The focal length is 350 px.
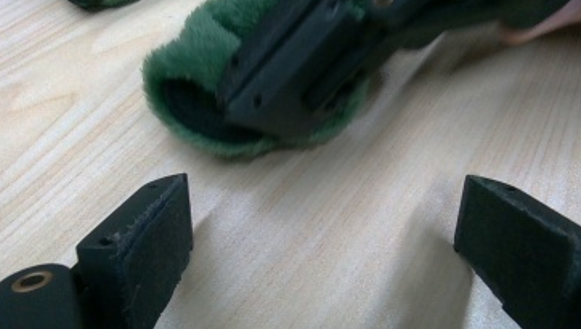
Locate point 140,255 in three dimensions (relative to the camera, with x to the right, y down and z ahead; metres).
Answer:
(-0.027, 0.017, 0.062)

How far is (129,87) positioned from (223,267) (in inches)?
3.14

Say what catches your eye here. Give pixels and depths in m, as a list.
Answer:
- open cuff (195,117): 0.107 m

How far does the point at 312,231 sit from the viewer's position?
10.5 centimetres

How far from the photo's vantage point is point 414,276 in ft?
0.321

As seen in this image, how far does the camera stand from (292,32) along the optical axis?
8.4 cm

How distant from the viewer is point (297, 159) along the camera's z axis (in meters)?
0.117

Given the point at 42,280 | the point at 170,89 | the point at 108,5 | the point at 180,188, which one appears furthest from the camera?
the point at 108,5

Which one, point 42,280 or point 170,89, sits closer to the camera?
point 42,280

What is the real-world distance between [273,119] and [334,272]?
0.046m

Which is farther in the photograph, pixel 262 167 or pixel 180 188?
pixel 262 167

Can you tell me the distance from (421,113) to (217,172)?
76 millimetres

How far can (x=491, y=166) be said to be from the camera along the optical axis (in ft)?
0.380

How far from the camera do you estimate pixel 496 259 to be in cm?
7.7

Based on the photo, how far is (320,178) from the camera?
0.373 feet

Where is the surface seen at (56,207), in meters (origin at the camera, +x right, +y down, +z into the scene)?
(-0.073, 0.014, 0.109)

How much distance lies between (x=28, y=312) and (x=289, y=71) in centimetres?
6.6

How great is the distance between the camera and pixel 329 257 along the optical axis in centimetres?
10.1
